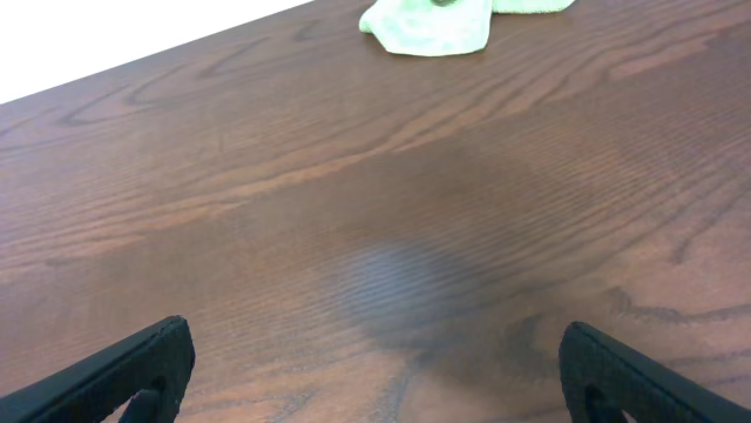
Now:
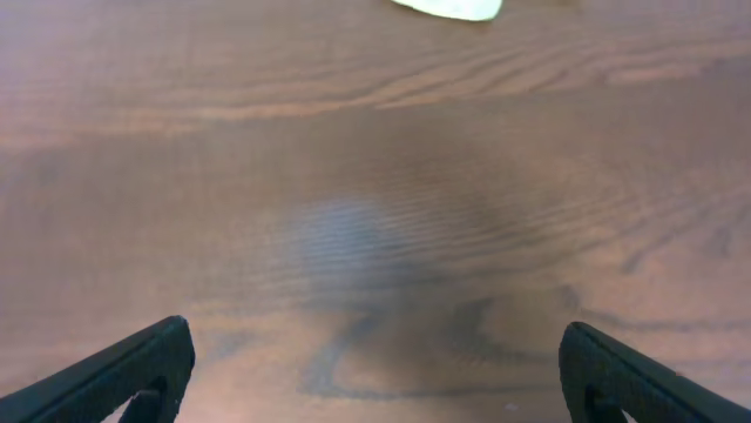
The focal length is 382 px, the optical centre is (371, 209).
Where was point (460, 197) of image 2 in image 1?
[489, 220]
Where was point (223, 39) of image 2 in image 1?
[246, 122]
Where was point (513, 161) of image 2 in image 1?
[534, 175]
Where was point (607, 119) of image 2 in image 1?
[619, 114]
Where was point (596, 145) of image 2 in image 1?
[614, 141]
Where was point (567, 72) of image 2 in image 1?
[568, 78]
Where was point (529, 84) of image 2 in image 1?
[534, 98]
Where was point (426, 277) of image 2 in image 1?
[472, 304]
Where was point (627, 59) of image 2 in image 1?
[626, 52]
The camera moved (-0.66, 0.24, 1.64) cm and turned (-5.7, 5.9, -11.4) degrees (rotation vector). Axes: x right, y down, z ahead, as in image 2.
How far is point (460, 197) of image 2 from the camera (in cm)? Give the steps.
In image 1: (489, 220)
Lens distortion: small
Without the rotation = (489, 220) rotated by (5.7, -5.9, 11.4) degrees = (447, 201)
Disparity in x = 447 - 460 = -13 px
Pixels from centre = 447 - 371 = 76 px
Depth = (focal length * move right - pixels from centre * move ahead) / disparity = (382 * (-0.66) - 76 * 1.64) / (-13) = (-252.12 - 124.64) / (-13) = -376.76 / (-13) = 29.0 cm
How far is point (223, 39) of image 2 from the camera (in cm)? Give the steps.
In image 1: (246, 122)
Lens distortion: small
Without the rotation = (246, 122) rotated by (5.7, -5.9, 11.4) degrees = (222, 48)
Disparity in y = 48 - 39 = 9 px, too small to triangulate
Estimated depth: about 38.5 cm
